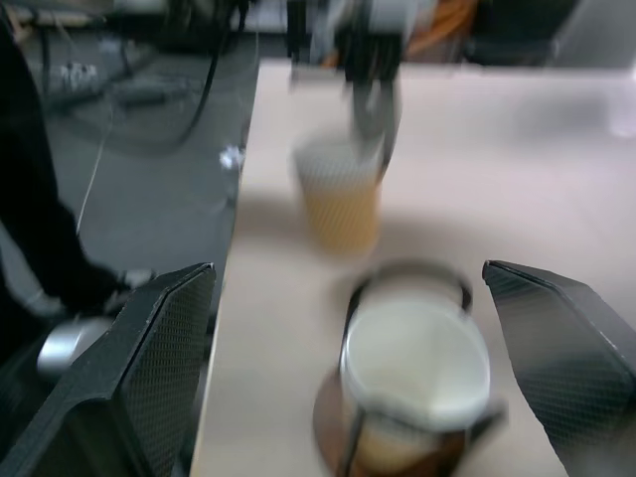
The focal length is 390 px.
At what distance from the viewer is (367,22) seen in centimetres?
24.4

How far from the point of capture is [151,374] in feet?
0.21

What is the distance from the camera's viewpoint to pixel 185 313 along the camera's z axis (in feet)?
0.27

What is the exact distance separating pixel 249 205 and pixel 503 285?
35.5cm

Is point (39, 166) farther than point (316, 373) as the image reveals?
Yes

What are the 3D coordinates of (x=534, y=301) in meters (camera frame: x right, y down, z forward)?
(0.046, 0.013, 0.081)

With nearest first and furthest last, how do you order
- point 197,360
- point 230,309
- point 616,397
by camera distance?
point 616,397
point 197,360
point 230,309

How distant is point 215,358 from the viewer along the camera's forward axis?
304 mm

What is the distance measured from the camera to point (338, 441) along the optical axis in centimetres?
25.6

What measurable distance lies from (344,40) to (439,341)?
0.20 metres

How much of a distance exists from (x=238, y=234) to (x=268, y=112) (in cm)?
24.1

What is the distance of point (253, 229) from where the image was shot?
40.1 cm

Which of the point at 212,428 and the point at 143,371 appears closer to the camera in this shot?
the point at 143,371

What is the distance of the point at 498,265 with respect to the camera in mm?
98

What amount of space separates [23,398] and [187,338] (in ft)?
1.30

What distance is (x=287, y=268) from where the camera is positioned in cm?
36.4

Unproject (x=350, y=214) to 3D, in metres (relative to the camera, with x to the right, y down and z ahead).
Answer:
(0.029, -0.019, 0.307)

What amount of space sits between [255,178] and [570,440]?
0.42 m

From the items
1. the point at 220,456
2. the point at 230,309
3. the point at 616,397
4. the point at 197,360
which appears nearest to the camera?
the point at 616,397

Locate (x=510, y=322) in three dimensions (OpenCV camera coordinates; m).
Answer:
(0.046, 0.019, 0.091)

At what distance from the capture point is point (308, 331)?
1.054 feet

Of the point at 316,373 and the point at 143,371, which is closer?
the point at 143,371
